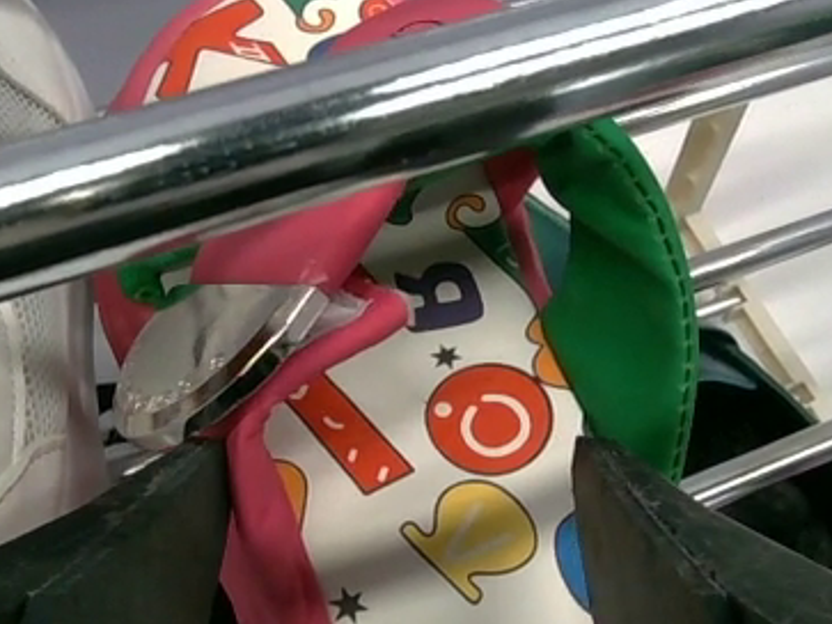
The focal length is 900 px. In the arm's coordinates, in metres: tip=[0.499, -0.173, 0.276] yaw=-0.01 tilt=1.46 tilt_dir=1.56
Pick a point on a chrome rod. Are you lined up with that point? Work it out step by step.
Chrome rod: at (452, 76)
Spot straight below the gripper: (401, 516)
Error right in the image ≈ 0.007 m
Error up in the image ≈ 0.012 m
Image right, in the arm's axes = (cos(yaw), sin(yaw)) = (cos(-0.01), sin(-0.01)) = (1.000, -0.010)
Image up, in the arm's axes = (-sin(yaw), cos(yaw)) = (0.010, 1.000)
Move = error right · image right + error up · image up = 0.007 · (1.000, -0.010) + 0.012 · (0.010, 1.000) = (0.007, 0.012) m
New position = tip + move = (0.499, -0.173) + (0.007, 0.012) = (0.506, -0.161) m
Length of the move = √(0.007² + 0.012²) = 0.014 m
Lined up (within 0.02 m)? 0.014 < 0.02, so yes
